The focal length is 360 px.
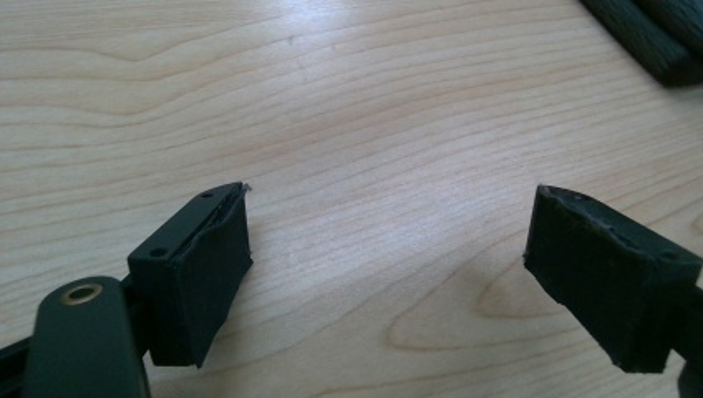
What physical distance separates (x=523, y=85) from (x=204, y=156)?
129 mm

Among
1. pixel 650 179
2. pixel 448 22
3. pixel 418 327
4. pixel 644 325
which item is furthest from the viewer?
pixel 448 22

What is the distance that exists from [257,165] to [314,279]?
4.2 centimetres

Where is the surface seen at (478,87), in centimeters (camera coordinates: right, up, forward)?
(5.3, 4.6, 14.7)

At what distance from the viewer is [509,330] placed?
104 mm

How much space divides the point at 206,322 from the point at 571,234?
7.8 cm

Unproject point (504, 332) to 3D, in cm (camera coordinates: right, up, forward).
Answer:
(4.5, -3.9, 10.4)

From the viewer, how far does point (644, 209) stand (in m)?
0.13

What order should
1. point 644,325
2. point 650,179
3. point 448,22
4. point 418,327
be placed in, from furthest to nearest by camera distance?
point 448,22 → point 650,179 → point 418,327 → point 644,325

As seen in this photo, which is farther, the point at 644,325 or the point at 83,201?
the point at 83,201

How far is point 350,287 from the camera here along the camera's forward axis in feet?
0.34

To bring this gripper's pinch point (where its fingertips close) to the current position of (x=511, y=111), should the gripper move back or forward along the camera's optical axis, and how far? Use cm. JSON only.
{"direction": "forward", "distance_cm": 3.0}

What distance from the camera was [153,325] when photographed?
66 millimetres

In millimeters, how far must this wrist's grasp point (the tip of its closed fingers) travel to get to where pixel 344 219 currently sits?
13

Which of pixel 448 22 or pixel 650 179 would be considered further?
pixel 448 22

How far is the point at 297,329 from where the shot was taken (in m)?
0.10

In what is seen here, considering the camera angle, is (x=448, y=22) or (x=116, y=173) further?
(x=448, y=22)

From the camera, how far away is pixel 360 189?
119mm

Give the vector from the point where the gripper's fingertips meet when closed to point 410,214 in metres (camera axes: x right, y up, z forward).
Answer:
(0.009, 0.001, 0.005)

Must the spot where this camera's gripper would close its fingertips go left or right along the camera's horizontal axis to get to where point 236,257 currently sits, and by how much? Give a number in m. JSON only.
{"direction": "left", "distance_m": 0.037}

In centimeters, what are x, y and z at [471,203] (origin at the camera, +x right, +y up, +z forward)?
(4.1, -0.2, 12.2)

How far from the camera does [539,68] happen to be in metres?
0.16

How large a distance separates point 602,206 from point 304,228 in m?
0.08

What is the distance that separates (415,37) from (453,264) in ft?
0.33

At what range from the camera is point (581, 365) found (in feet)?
0.33

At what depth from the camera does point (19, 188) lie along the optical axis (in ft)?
0.34

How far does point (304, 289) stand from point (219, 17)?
0.12 m
